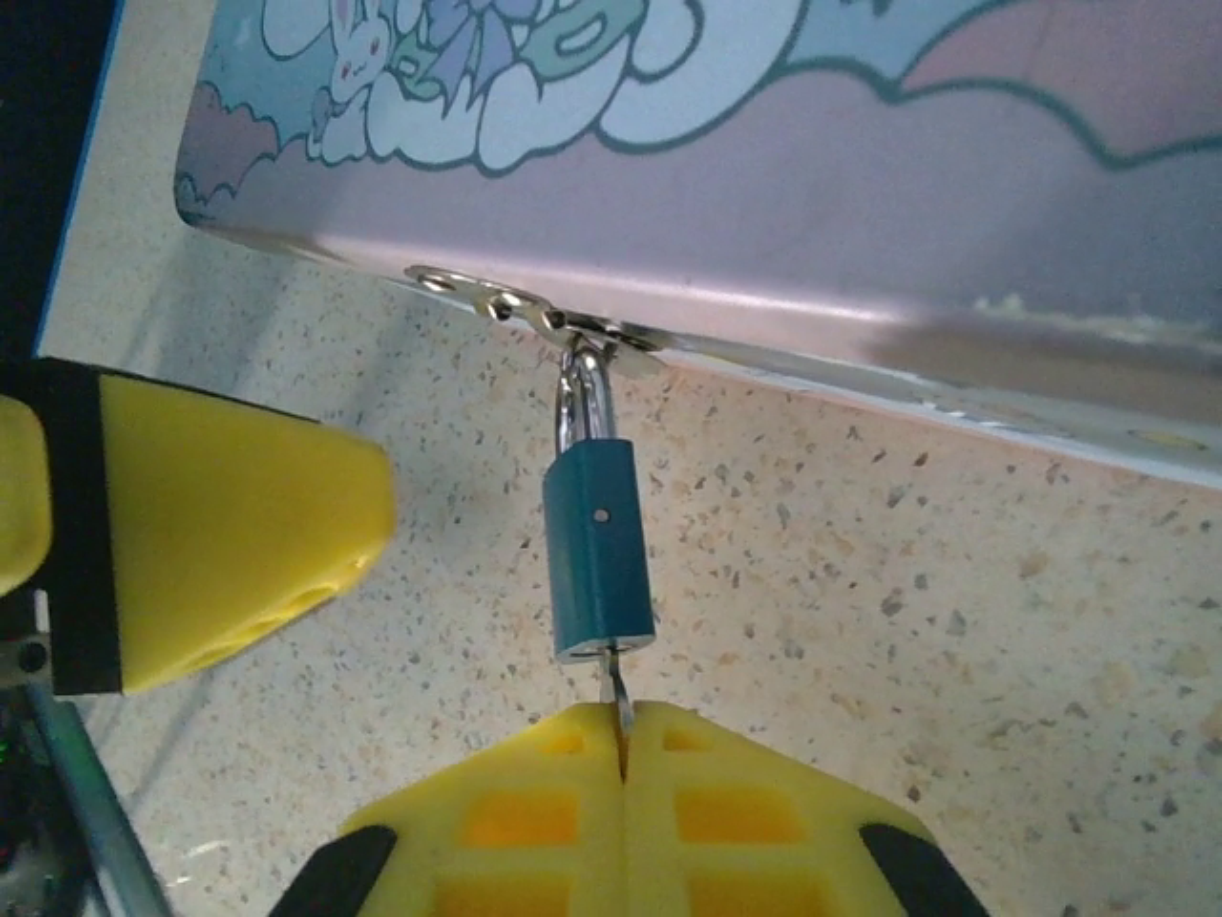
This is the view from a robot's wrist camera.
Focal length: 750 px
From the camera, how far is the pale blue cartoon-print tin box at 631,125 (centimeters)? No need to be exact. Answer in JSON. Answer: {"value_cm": 6}
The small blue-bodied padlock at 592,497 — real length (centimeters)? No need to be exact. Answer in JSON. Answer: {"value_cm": 4}
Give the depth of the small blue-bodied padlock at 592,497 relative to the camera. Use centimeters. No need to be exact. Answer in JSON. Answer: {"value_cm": 9}
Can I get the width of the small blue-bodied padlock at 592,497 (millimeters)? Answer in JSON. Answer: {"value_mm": 12}
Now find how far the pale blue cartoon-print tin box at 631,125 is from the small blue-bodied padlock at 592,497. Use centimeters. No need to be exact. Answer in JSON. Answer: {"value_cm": 4}
